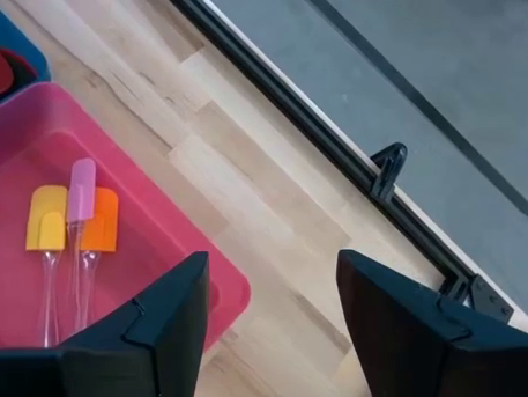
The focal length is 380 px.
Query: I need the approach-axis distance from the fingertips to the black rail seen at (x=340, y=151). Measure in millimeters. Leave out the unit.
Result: 333
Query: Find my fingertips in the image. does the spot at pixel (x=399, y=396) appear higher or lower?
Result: lower
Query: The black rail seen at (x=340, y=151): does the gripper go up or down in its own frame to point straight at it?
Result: down
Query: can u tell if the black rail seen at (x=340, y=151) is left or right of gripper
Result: right
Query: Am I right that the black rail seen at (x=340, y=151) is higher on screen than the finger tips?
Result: yes
